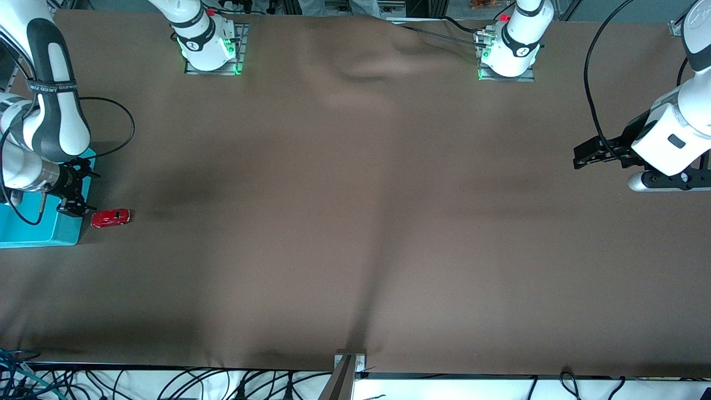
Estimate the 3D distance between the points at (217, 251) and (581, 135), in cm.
119.4
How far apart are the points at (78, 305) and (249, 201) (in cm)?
54.1
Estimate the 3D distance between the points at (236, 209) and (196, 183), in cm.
16.1
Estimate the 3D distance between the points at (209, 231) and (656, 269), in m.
1.303
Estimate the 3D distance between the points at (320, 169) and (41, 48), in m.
0.690
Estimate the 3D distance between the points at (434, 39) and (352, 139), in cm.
48.9
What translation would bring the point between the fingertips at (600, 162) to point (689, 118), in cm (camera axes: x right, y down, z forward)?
-3.5, -3.3, -22.0
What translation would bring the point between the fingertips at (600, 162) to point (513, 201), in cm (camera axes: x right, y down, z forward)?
2.3, 7.6, 42.5
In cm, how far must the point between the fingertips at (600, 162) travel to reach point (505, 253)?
43.6
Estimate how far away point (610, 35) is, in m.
1.301
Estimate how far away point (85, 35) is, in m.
1.301
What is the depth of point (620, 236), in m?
1.072
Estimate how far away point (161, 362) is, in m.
0.960
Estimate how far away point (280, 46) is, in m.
1.285
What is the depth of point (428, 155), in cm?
115.2
